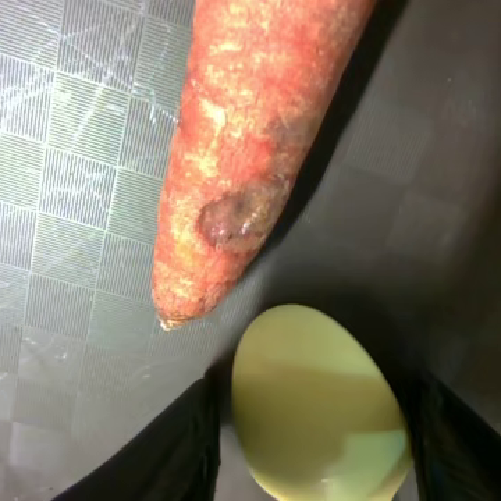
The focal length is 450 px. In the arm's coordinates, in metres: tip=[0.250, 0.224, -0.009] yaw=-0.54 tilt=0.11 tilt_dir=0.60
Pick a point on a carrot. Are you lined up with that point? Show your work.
Carrot: pixel (272, 49)
Spot straight below the gripper: (305, 414)
Error right in the picture ~ -0.005 m
Error up in the picture ~ 0.069 m
Picture right, in the arm's axes = (cos(yaw), sin(yaw)) = (cos(-0.54), sin(-0.54)) = (0.858, -0.514)
Picture up, in the arm's axes = (-sin(yaw), cos(yaw)) = (0.514, 0.858)
Move = error right * picture right + error up * picture up = -0.005 * (0.858, -0.514) + 0.069 * (0.514, 0.858) = (0.031, 0.062) m
Target = tip + move = (0.250, 0.224) + (0.031, 0.062) = (0.281, 0.286) m
Length of the move = sqrt(0.031**2 + 0.062**2) = 0.069 m
Lined up (within 0.02 m)? 0.069 >= 0.02, so no
